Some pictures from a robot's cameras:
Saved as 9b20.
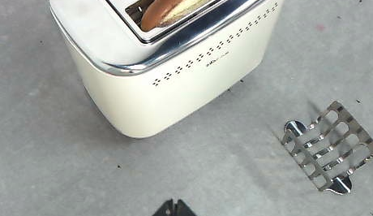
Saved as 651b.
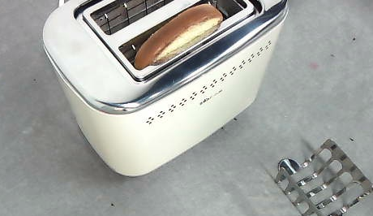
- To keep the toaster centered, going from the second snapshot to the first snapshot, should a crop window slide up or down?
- Up.
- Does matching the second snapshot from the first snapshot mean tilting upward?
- Yes.
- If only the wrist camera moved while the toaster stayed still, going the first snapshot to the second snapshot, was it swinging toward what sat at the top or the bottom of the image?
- The top.
